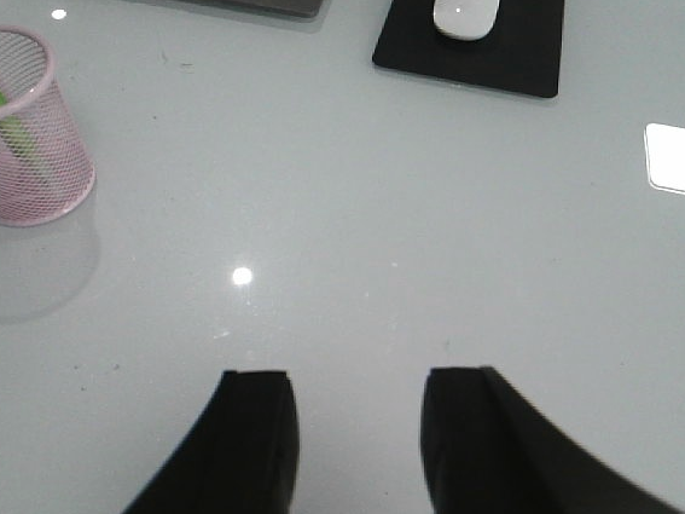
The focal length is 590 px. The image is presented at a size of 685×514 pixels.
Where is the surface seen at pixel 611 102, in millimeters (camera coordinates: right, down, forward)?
(232, -133, 514)

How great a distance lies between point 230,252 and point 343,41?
0.251m

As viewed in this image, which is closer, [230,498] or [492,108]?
[230,498]

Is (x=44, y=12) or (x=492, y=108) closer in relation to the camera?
(x=492, y=108)

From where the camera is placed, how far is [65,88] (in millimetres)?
494

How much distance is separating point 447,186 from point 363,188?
0.212 ft

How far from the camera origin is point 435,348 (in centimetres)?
37.2

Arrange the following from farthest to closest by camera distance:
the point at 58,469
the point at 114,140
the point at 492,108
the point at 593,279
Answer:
the point at 492,108 > the point at 114,140 > the point at 593,279 > the point at 58,469

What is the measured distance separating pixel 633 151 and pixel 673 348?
176 mm

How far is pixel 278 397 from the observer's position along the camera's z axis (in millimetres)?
98

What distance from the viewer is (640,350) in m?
0.378

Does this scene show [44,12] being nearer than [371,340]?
No

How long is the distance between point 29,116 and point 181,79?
0.575 ft

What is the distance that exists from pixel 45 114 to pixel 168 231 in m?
0.104

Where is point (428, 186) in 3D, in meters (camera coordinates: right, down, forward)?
(0.065, -0.053, 0.450)

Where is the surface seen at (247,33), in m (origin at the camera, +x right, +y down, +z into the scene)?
(-0.087, -0.205, 0.547)

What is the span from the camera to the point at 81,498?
315 mm

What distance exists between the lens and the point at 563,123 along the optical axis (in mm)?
496

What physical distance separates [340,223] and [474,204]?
0.102m

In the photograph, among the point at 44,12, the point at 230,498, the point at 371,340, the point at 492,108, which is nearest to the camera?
the point at 230,498

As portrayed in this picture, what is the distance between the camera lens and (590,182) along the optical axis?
18.09 inches

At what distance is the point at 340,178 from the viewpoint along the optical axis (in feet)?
1.479

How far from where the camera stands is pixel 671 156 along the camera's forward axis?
0.479m
